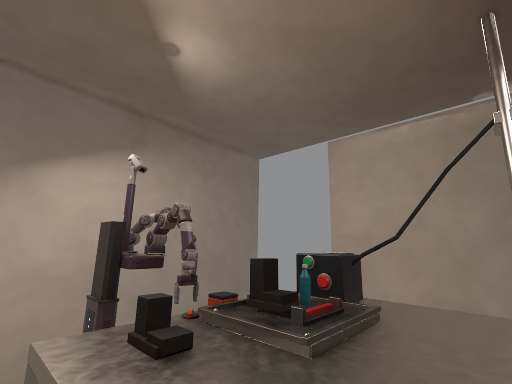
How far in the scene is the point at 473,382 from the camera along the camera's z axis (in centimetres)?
74.6

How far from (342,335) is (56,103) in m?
3.109

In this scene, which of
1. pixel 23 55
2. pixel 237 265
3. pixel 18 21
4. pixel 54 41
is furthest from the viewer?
pixel 237 265

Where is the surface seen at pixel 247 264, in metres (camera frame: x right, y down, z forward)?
(-0.136, 1.158, 4.232)

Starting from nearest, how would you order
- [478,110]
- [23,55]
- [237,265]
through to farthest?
[23,55] < [478,110] < [237,265]

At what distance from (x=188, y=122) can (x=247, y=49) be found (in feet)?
5.078

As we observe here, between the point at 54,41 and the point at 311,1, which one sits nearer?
the point at 311,1

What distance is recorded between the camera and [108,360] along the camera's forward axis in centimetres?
83.7

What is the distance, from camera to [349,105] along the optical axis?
2947mm

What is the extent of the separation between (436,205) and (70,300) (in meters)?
3.744

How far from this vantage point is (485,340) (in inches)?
43.31

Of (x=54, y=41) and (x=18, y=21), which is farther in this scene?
(x=54, y=41)

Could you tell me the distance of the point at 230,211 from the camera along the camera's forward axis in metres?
4.101

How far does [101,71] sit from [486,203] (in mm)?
3817

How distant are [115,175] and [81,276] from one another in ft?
3.504

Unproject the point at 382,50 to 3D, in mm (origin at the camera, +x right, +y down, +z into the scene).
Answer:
(1013, -1133, 2121)

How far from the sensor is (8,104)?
2323mm

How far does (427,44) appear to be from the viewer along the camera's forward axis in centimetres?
204.9

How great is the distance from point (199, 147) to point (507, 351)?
3542mm

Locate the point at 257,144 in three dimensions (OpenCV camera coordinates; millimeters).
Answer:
(23, -740, 4130)

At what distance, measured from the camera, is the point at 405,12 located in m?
1.777

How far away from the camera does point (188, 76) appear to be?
2.500 meters
